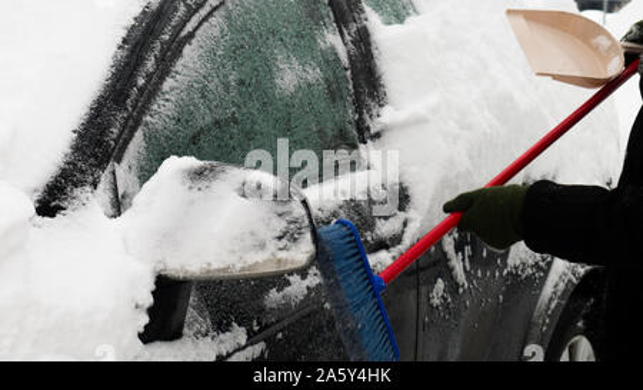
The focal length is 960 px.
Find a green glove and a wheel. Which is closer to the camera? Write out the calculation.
Green glove: pixel (492, 213), depth ≈ 178.0 cm
Wheel: pixel (580, 325), depth ≈ 256.5 cm
Compare the depths: 178.0 < 256.5
Answer: green glove
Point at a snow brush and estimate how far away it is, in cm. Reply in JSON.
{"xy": [369, 287], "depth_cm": 164.8}
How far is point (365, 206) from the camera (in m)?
1.773
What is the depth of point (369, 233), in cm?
176.4
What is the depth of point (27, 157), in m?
1.388
